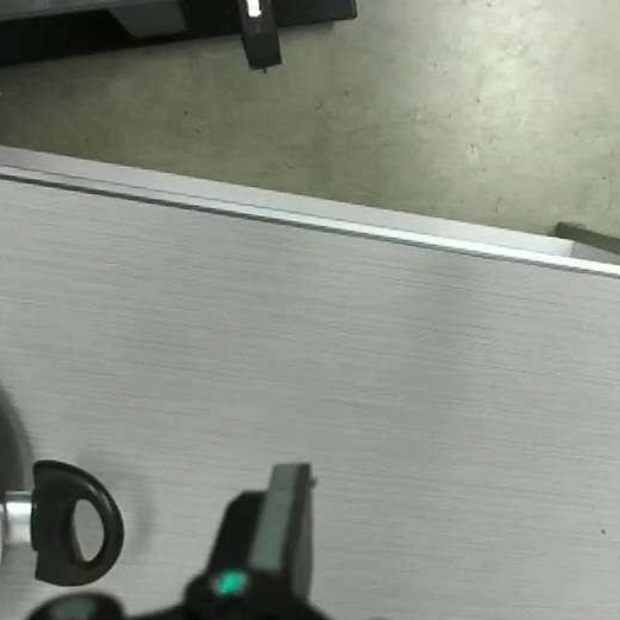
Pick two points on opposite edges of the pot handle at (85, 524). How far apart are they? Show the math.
True size ≈ 5.5 cm
Edge pixels: (31, 521), (123, 527)
Apparent size = √((123 − 31)² + (527 − 521)²) = 92 px
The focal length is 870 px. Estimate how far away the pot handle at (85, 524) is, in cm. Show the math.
Depth = focal length × true size / apparent size = 870 × 5.5 / 92 = 52.0 cm
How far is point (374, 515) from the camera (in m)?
0.676
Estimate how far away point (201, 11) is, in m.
1.330
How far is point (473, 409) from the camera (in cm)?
66.3
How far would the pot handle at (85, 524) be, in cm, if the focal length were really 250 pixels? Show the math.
Depth = focal length × true size / apparent size = 250 × 5.5 / 92 = 14.9 cm
